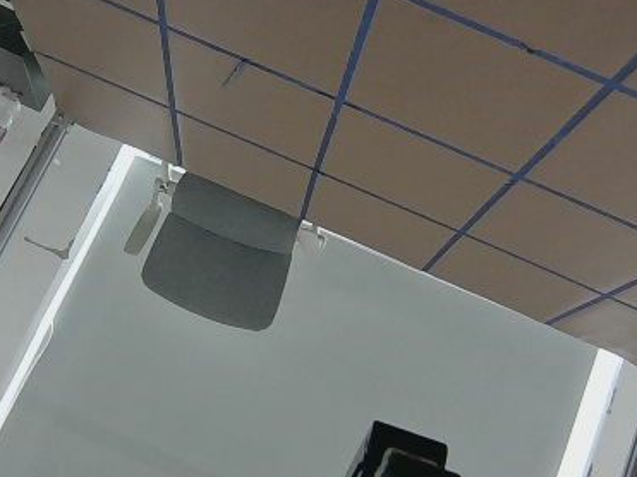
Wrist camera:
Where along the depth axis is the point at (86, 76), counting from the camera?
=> 48.6 inches
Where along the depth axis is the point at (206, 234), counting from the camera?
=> 94.9 inches
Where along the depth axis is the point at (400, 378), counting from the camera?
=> 97.6 inches
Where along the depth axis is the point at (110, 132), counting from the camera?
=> 56.3 inches
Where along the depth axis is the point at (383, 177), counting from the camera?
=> 45.5 inches
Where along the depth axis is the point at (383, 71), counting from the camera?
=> 35.5 inches
